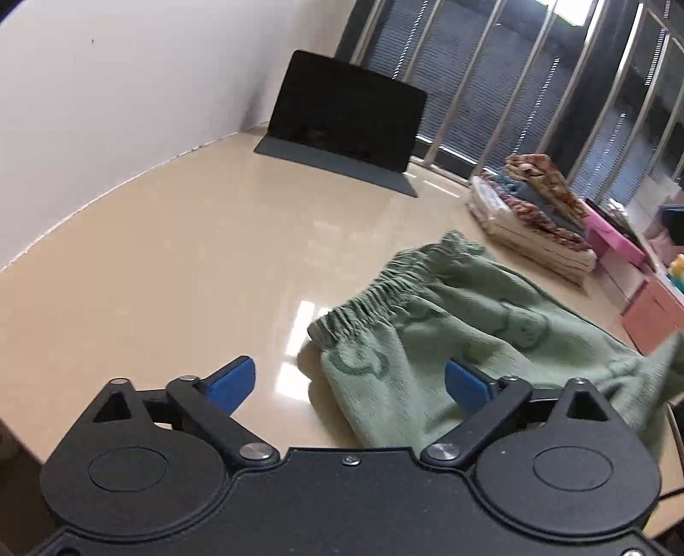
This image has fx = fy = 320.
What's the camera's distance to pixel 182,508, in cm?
Around 3.9 cm.

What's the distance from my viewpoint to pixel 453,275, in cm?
Approximately 24.9 cm.

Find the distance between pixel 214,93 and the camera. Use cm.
It's about 39.6 cm away.

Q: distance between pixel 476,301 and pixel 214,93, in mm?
Roughly 454 mm.

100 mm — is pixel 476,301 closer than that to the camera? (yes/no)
No.

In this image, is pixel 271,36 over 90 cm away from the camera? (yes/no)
No.

